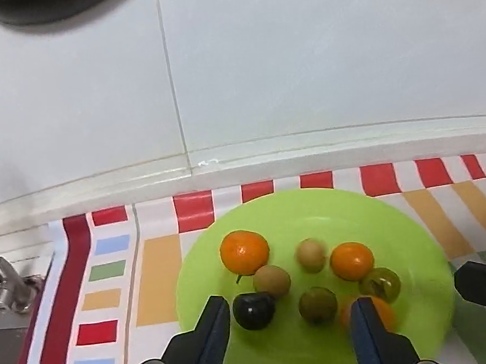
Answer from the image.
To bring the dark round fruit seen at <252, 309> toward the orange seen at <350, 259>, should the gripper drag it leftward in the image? no
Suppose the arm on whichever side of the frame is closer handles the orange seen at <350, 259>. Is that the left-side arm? no
